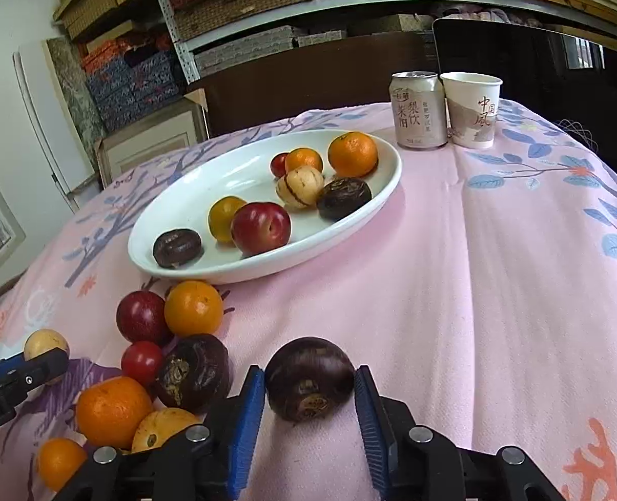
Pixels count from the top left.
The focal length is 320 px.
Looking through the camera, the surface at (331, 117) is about 50cm away.
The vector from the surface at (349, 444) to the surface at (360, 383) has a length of 3cm.
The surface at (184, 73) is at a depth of 108cm.
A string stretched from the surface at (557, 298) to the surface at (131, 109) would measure 165cm.
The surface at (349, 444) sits 12cm from the camera.
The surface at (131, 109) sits 125cm from the camera.
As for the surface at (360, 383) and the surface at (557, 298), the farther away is the surface at (557, 298).
